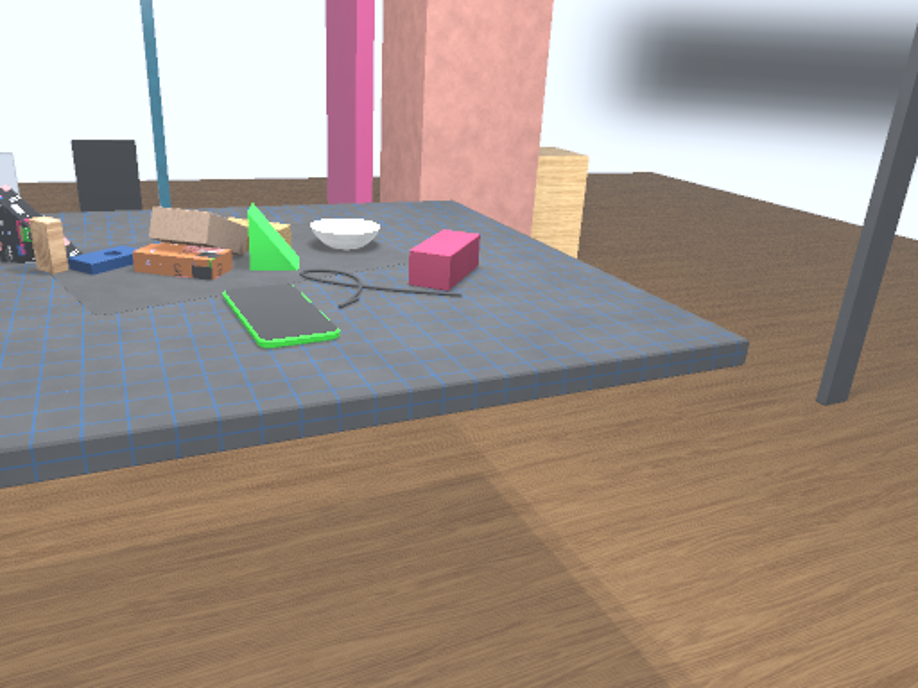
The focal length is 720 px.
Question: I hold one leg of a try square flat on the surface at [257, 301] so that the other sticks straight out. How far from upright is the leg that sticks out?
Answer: ~0 deg

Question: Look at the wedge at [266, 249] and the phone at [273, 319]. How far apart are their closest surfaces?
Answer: ~76 mm

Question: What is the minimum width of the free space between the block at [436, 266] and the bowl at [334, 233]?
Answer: ~97 mm

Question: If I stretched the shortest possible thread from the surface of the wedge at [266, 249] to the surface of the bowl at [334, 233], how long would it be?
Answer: ~51 mm

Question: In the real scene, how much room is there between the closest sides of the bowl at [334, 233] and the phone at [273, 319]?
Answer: ~166 mm

